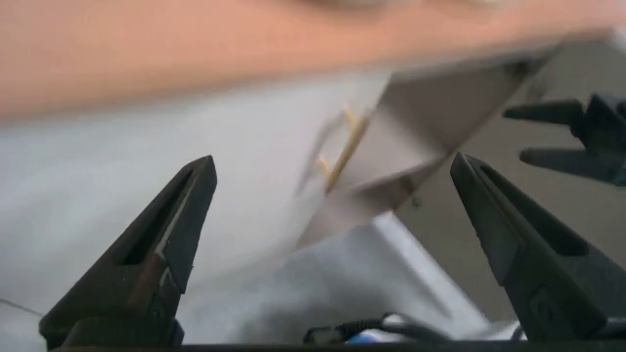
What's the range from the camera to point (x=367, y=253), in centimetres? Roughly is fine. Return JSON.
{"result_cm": 100}
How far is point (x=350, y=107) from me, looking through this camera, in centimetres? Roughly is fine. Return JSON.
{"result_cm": 33}
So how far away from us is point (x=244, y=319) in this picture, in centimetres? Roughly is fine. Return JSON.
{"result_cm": 80}
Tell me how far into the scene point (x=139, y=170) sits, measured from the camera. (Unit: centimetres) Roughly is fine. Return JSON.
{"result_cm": 25}
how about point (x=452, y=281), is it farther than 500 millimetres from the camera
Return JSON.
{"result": true}
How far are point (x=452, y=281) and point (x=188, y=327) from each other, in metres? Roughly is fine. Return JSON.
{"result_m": 0.76}
